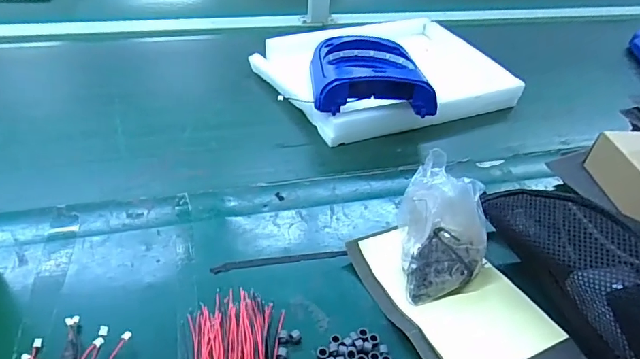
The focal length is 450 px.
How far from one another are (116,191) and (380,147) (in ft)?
1.16

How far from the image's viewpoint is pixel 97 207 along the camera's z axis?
1.685 feet

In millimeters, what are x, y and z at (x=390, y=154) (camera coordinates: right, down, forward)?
(100, -36, 639)

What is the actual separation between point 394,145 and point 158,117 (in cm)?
35.4

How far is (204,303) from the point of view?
42.7 centimetres

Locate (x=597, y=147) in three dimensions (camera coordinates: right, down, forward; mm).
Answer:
(326, -38, 530)

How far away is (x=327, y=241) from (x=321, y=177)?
11.0cm

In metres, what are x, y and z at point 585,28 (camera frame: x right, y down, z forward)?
(0.617, -0.352, 1.049)

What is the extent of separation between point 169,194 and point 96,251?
0.354 ft

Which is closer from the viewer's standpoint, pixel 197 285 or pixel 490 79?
pixel 197 285

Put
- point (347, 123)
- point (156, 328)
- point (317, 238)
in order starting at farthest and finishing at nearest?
point (347, 123), point (317, 238), point (156, 328)

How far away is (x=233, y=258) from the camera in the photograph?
47.2 centimetres

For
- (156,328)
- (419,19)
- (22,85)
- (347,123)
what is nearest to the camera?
(156,328)

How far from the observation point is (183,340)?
0.40m

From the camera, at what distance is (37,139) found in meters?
0.61

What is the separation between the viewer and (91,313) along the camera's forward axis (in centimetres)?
41.3

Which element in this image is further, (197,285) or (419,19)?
(419,19)

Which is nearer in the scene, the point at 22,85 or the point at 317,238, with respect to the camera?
the point at 317,238

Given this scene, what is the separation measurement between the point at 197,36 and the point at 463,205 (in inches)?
26.73

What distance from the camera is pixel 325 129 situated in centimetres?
64.1

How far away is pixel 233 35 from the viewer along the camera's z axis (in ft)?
2.98

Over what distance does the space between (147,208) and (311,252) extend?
0.651ft

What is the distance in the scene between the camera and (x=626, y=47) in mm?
933
